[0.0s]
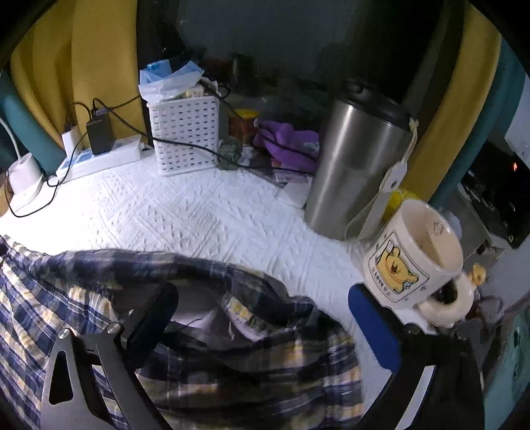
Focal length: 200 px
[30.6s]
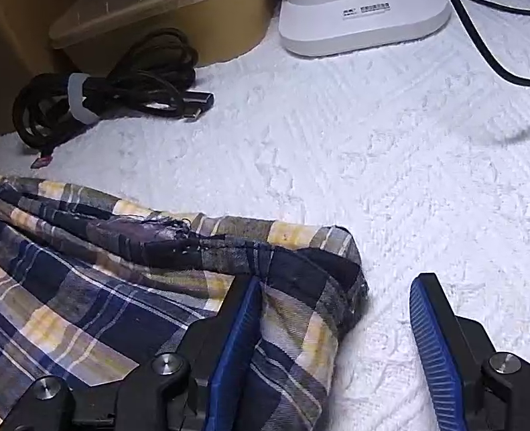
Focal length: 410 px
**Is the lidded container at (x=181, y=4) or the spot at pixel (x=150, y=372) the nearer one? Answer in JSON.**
{"answer": "spot at pixel (x=150, y=372)"}

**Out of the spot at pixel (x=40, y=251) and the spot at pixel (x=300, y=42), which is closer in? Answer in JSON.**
{"answer": "spot at pixel (x=40, y=251)"}

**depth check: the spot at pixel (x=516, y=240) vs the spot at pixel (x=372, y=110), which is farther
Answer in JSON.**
{"answer": "spot at pixel (x=372, y=110)"}

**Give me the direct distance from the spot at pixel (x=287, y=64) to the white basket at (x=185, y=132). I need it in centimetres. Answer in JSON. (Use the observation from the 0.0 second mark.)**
{"answer_cm": 24.7}

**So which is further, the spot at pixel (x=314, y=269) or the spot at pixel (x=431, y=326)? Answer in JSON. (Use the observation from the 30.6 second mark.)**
{"answer": "spot at pixel (x=314, y=269)"}

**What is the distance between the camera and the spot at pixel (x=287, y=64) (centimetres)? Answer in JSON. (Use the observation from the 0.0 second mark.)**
{"answer_cm": 30.0}

